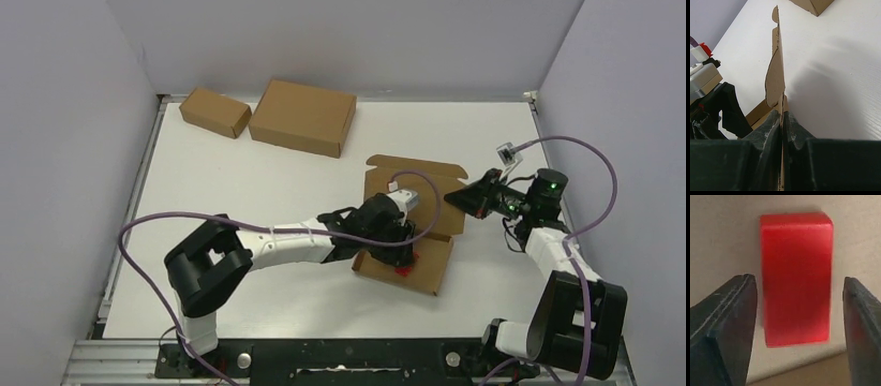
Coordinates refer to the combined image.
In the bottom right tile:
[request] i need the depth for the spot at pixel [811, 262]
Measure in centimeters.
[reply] About 15.3 centimeters from the camera.
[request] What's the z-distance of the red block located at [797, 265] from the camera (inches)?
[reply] The depth is 6.0 inches.
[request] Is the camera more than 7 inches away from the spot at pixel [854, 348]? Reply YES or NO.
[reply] NO
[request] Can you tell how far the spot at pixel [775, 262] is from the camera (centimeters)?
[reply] The spot at pixel [775, 262] sits about 15.0 centimeters away.
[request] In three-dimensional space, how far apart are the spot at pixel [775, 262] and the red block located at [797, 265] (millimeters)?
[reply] Just about 9 millimeters.
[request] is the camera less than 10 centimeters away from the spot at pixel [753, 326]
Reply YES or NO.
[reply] NO
